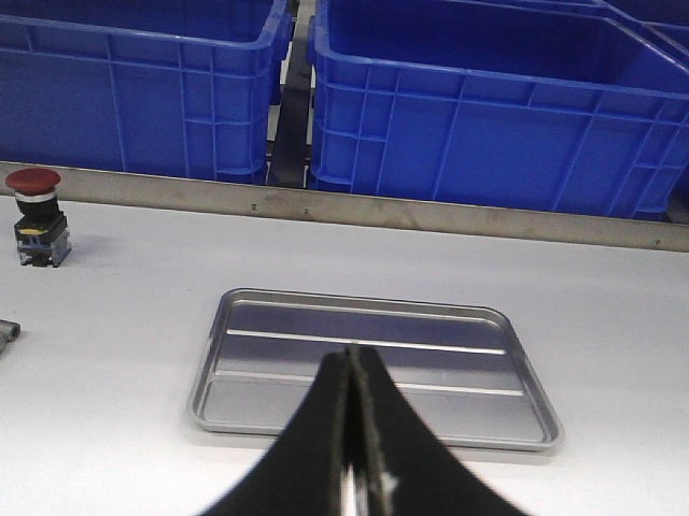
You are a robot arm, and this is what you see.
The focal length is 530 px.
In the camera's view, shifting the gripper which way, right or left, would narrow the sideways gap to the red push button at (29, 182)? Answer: left
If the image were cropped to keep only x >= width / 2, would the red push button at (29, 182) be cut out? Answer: yes
